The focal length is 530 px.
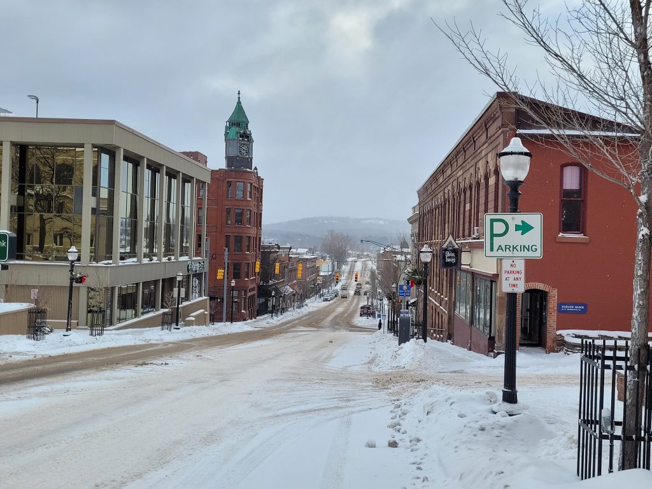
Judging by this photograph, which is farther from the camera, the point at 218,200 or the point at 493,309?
the point at 218,200

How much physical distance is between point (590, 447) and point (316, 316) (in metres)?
73.8

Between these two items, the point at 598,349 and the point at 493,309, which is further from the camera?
the point at 493,309

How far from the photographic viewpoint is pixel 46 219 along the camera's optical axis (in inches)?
1248

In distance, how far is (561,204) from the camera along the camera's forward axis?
18.5 metres

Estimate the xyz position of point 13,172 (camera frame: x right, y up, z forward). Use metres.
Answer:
(-18.25, 4.22, 31.02)

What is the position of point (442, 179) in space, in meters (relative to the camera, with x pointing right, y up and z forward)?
(7.72, 4.27, 35.09)

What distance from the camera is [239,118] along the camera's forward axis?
72812 millimetres

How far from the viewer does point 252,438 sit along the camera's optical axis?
8.77 metres

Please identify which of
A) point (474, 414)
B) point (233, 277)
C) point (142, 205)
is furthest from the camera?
point (233, 277)

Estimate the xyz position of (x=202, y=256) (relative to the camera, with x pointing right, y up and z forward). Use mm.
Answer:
(-12249, -1171, 52781)

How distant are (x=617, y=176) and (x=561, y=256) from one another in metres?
3.27

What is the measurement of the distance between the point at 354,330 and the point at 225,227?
21.5 meters

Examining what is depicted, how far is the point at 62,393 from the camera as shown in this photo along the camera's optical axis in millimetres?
11836

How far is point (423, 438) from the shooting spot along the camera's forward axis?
7914mm

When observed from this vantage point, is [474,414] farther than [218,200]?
No

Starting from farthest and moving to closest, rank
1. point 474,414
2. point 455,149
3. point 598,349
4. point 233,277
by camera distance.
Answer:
point 233,277 > point 455,149 > point 474,414 > point 598,349

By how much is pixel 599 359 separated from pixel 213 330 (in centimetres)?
3591

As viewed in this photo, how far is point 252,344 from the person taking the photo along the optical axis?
87.4 ft

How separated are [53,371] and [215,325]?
38.1m

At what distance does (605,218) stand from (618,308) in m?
3.16

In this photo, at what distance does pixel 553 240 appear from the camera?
18.5 metres

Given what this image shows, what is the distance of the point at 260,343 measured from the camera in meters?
27.3
